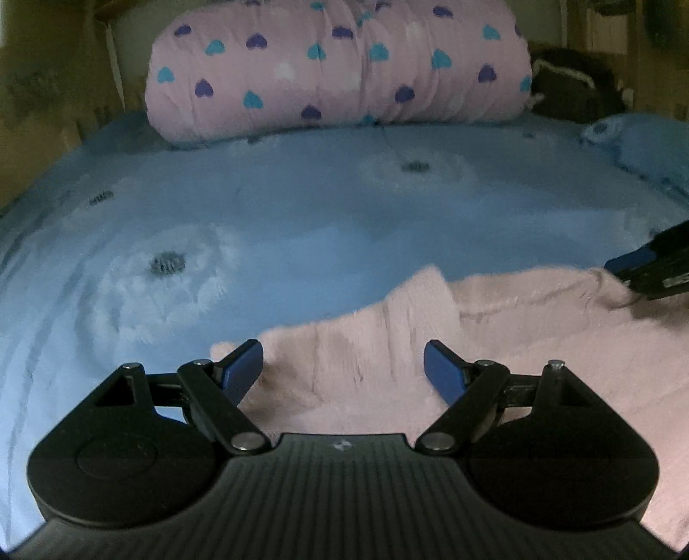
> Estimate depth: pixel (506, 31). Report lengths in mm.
approx. 461 millimeters
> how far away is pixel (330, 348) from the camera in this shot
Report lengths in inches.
approx. 7.7 inches
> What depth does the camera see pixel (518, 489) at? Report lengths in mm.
approx. 43 millimeters
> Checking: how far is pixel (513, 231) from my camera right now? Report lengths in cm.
approx. 28.6 centimeters
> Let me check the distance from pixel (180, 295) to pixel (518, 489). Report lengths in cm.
approx. 27.9 centimeters
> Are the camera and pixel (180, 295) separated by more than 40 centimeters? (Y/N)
N
